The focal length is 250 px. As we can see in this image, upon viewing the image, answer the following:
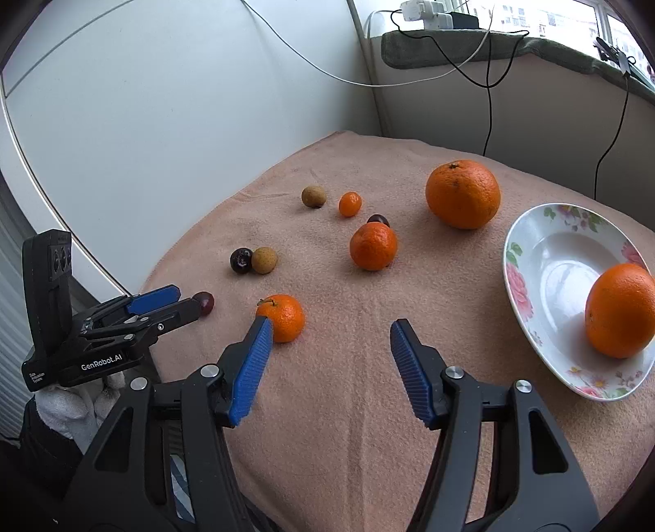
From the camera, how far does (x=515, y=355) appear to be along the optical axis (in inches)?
4.96

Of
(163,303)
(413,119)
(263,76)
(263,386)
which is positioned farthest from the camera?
(413,119)

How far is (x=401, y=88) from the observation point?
427 mm

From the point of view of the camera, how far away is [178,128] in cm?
26.5

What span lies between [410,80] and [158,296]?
0.56 m

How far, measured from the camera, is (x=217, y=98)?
0.927 ft

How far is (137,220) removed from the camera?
273 millimetres

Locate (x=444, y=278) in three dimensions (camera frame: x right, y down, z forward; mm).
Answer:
(93, 16, 189)

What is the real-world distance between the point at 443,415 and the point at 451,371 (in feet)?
0.06

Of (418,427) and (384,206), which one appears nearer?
(418,427)

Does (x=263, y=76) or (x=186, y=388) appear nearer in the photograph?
(x=186, y=388)

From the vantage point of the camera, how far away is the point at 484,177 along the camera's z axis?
0.592 ft

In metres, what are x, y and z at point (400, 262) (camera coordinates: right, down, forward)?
(0.062, 0.003, 0.213)

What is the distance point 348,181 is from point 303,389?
0.846 feet

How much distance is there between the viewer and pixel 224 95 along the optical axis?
0.29m

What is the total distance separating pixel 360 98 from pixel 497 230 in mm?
434

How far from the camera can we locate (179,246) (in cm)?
32.6

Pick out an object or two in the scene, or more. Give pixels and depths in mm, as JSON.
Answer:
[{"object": "kumquat", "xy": [350, 204], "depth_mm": 263}, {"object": "floral plate", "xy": [528, 262], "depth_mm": 152}]
